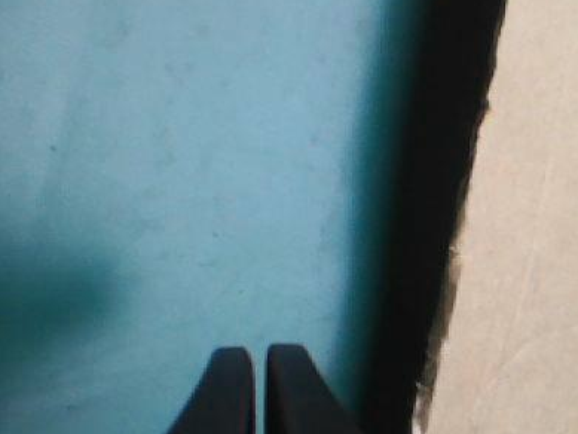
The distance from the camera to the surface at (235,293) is 17.4 centimeters.
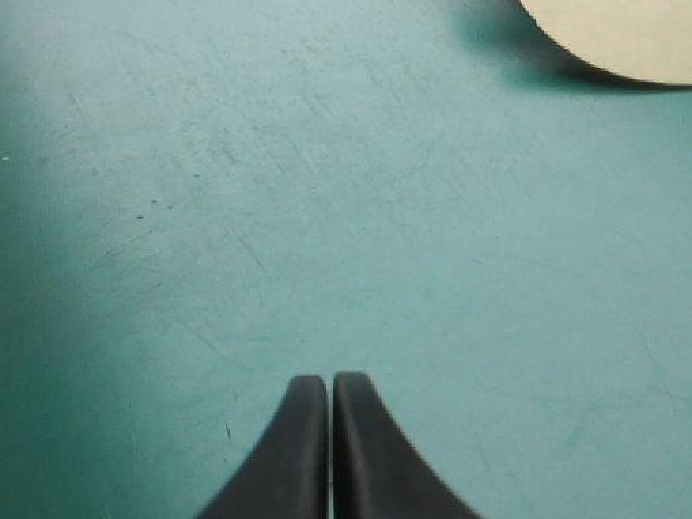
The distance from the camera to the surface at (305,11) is 50.5 centimeters.
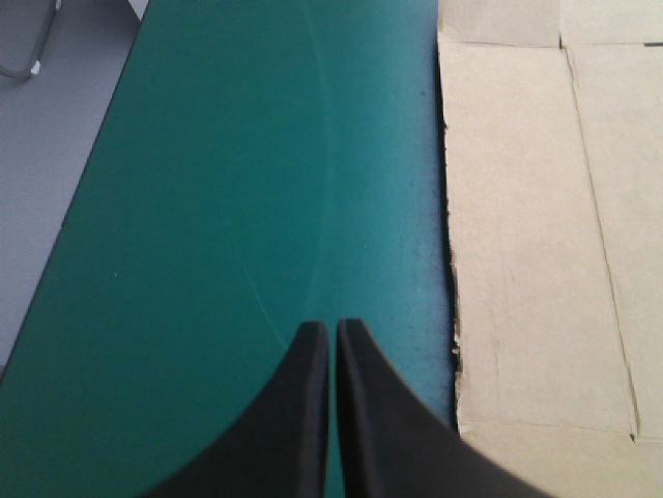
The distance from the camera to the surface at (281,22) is 46.2 centimeters.
